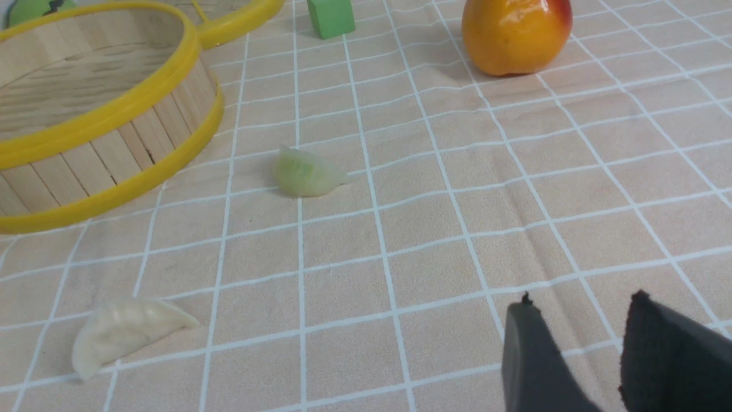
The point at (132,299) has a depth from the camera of 26.8 cm.
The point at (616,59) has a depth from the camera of 41.4 cm.
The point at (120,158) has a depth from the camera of 35.3 cm.
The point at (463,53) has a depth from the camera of 45.7 cm.
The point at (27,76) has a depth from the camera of 47.7 cm.
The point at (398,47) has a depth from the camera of 48.1 cm.
